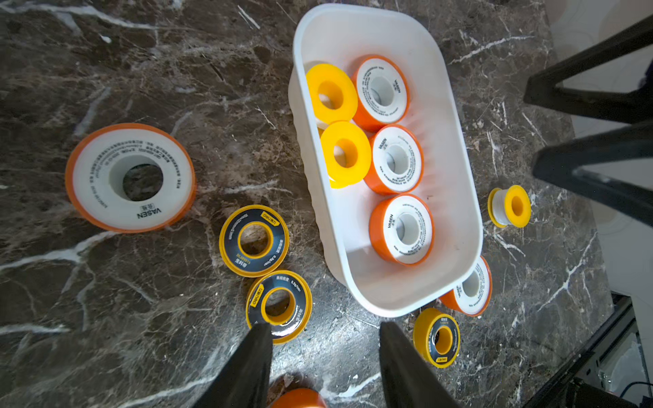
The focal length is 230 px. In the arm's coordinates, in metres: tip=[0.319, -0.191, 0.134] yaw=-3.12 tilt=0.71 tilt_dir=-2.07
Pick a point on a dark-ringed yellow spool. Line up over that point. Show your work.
Dark-ringed yellow spool: pixel (279, 305)
Going straight down, the gripper lands at: (273, 284)
Offset right in the picture ≈ 0.010 m
Offset up in the picture ≈ -0.020 m
Picture right, in the arm's axes = (cos(yaw), sin(yaw)) = (cos(-3.12), sin(-3.12)) = (-1.000, -0.022)
Picture up, in the arm's axes = (-sin(yaw), cos(yaw)) = (0.022, -1.000)
Move = offset right * picture right + offset up * picture up = 0.010 * (-1.000, -0.022) + (-0.020) * (0.022, -1.000) = (-0.010, 0.020) m
Goal = tip + move = (0.319, -0.191) + (-0.010, 0.020) = (0.309, -0.171) m
Distance to move = sqrt((-0.010)^2 + 0.020^2) = 0.022 m
Already lined up (within 0.02 m)? 0.022 >= 0.02, so no
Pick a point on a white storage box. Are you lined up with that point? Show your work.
White storage box: pixel (456, 148)
Going straight down, the gripper lands at: (273, 284)
Offset right in the picture ≈ 0.169 m
Offset up in the picture ≈ 0.118 m
Picture right, in the arm's axes = (cos(yaw), sin(yaw)) = (cos(-3.12), sin(-3.12)) = (-1.000, -0.022)
Picture up, in the arm's axes = (-sin(yaw), cos(yaw)) = (0.022, -1.000)
Move = offset right * picture right + offset up * picture up = 0.169 * (-1.000, -0.022) + 0.118 * (0.022, -1.000) = (-0.166, -0.122) m
Goal = tip + move = (0.319, -0.191) + (-0.166, -0.122) = (0.153, -0.313) m
Distance to move = sqrt((-0.166)^2 + (-0.122)^2) = 0.206 m
Lined up (within 0.02 m)? 0.206 >= 0.02, so no
